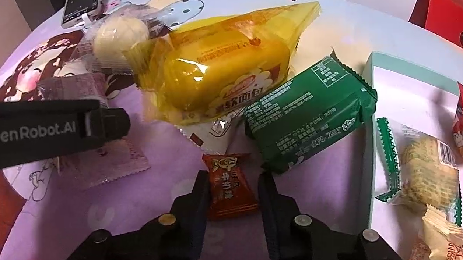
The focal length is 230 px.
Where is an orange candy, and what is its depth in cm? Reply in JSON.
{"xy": [231, 187], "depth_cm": 11.6}
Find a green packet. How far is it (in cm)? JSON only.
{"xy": [305, 112], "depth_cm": 12.0}
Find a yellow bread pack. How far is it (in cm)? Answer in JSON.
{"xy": [228, 75], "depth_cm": 10.7}
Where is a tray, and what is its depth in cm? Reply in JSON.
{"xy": [372, 115], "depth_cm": 11.5}
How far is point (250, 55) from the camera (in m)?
0.11
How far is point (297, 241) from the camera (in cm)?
6.9
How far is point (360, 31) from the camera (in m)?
0.21
